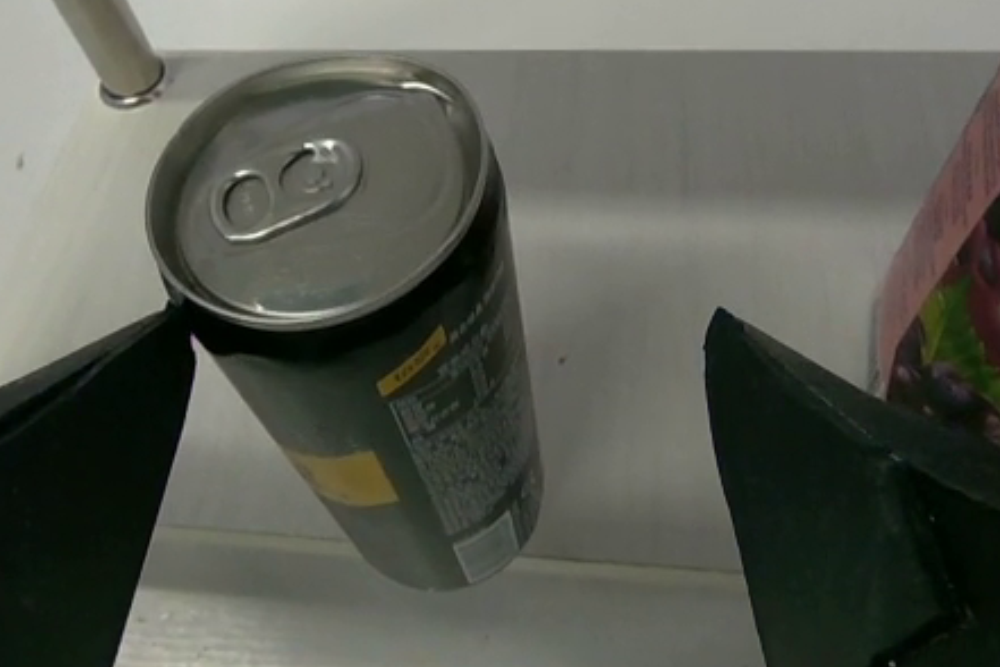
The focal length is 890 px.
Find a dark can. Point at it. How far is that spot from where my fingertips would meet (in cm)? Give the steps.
Where the fingertips would meet: pixel (445, 339), depth ≈ 14.9 cm
Dark can: pixel (329, 209), depth ≈ 13.7 cm
Ahead = object depth − fingertip depth = 13.7 − 14.9 = -1.2 cm
Right of the fingertips ≈ -1.7 cm
Down from the fingertips ≈ -2.1 cm
Total distance = √(ahead² + right² + down²) = √((-1.2)² + (-1.7)² + (-2.1)²) = 3.0 cm
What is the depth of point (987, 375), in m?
0.197
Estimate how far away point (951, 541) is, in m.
0.071
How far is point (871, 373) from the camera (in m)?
0.262
